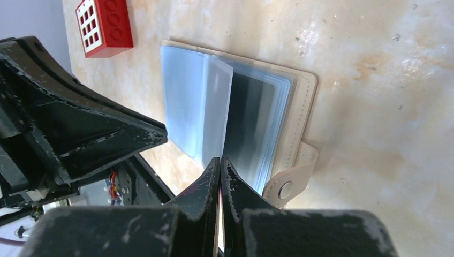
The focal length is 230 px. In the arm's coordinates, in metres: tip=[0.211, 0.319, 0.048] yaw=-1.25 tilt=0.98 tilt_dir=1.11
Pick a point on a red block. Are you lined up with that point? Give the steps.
Red block: at (103, 17)
Spot straight below the gripper: (251, 151)
Offset right in the image ≈ -0.194 m
Offset up in the image ≈ 0.115 m
Image right, in the arm's axes = (cos(yaw), sin(yaw)) = (cos(-1.25), sin(-1.25)) = (0.315, -0.949)
Image up, in the arm's axes = (-sin(yaw), cos(yaw)) = (0.949, 0.315)
Move = offset right × image right + offset up × image up = -0.194 × (0.315, -0.949) + 0.115 × (0.949, 0.315) = (0.048, 0.220) m
New position = tip + move = (0.211, 0.319) + (0.048, 0.220) = (0.259, 0.539) m
Distance to move = √(0.048² + 0.220²) = 0.225 m
Lined up (within 0.02 m)? 0.225 ≥ 0.02, so no
